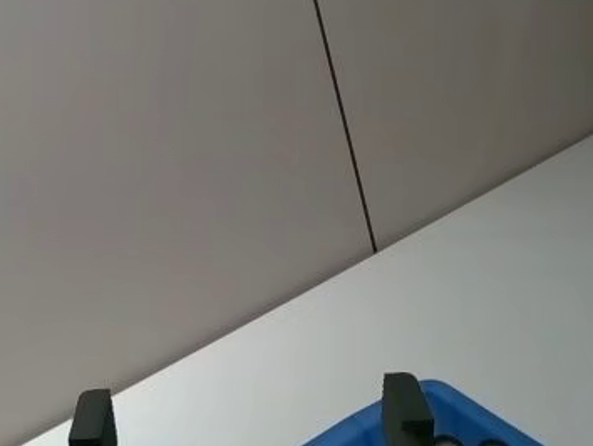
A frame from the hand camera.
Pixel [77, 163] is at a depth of 49.8 cm.
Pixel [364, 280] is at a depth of 63.7 cm.
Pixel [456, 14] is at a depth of 67.2 cm.
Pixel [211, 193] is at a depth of 56.8 cm.
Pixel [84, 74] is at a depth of 48.7 cm.
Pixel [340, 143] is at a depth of 63.2 cm.
